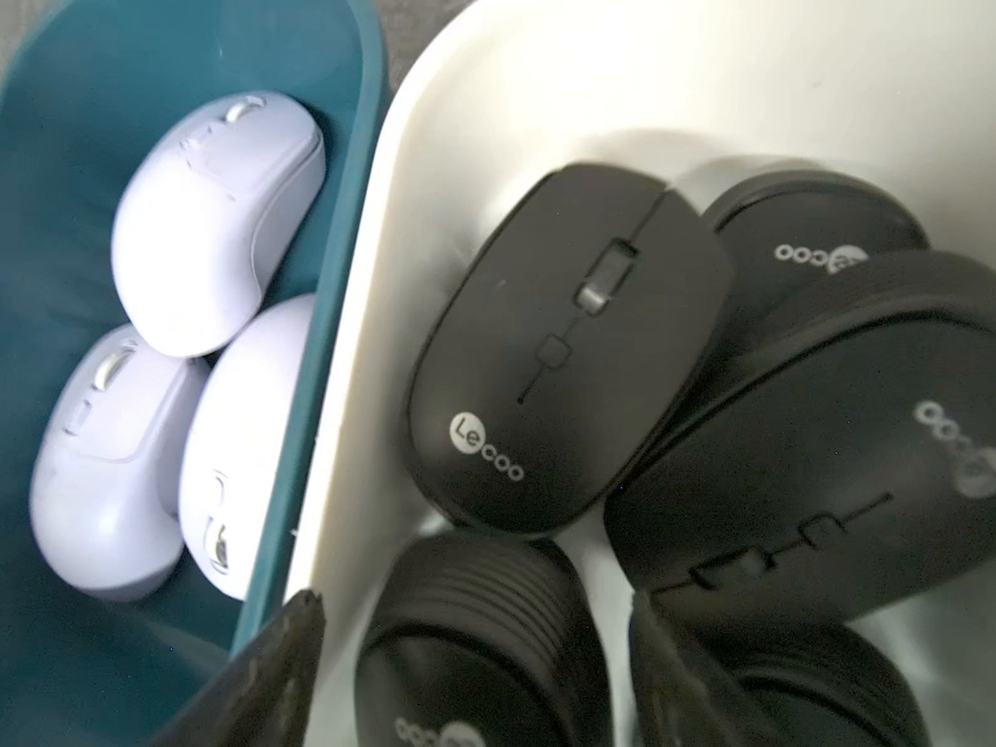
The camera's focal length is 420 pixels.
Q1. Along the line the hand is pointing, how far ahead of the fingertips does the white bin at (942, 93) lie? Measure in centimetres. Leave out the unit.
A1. 4.9

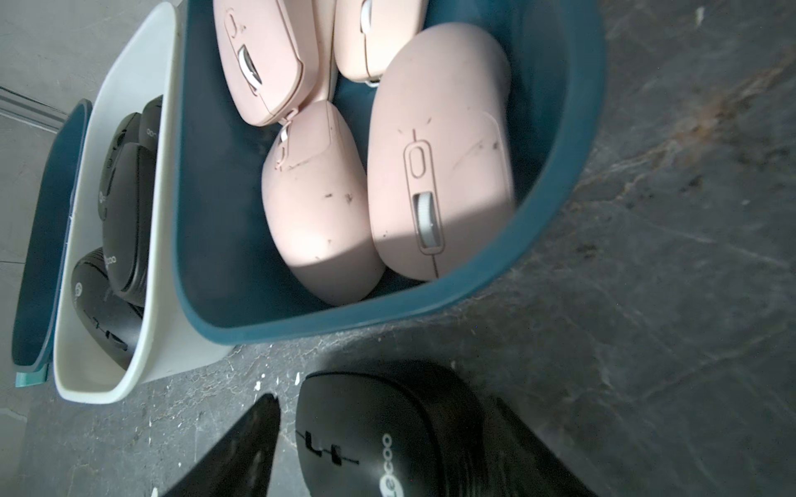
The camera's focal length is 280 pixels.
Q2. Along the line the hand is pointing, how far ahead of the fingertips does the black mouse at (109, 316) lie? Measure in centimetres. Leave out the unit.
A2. 8.6

